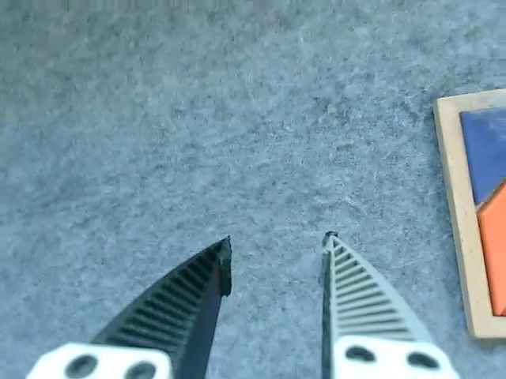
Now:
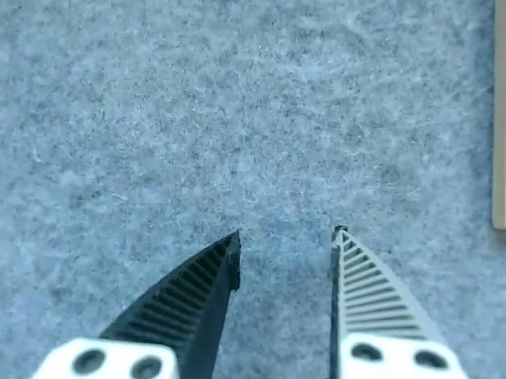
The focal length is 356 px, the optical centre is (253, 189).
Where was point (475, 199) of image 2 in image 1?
[453, 312]
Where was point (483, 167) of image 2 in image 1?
[455, 291]
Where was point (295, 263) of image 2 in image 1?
hidden
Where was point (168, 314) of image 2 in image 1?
on the gripper
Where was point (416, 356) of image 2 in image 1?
on the gripper
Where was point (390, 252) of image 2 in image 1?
hidden
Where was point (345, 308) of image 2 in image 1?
on the gripper
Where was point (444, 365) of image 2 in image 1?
on the gripper
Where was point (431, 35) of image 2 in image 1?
[405, 204]
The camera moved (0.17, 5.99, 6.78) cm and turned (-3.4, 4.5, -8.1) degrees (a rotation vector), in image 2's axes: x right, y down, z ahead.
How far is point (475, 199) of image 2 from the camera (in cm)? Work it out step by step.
Match in image 1: (453, 312)
Lens distortion: small
With the camera's turn undone = (453, 312) rotated by (3.4, -4.5, 8.1) degrees = (398, 308)
Shift in y = 308 - 199 = 109 px
Pixels from centre = 308 - 189 = 119 px
Depth = (focal length × move down - pixels from centre × move ahead) / shift = (356 × 5.99 - 119 × 6.78) / 109 = (2132.44 - 806.82) / 109 = 1325.62 / 109 = 12.2 cm
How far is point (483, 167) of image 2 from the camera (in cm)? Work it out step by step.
Match in image 1: (455, 291)
Lens distortion: small
With the camera's turn undone = (455, 291) rotated by (3.4, -4.5, 8.1) degrees = (403, 289)
Shift in y = 289 - 167 = 122 px
Pixels from centre = 289 - 189 = 100 px
Depth = (focal length × move down - pixels from centre × move ahead) / shift = (356 × 5.99 - 100 × 6.78) / 122 = (2132.44 - 678) / 122 = 1454.44 / 122 = 11.9 cm
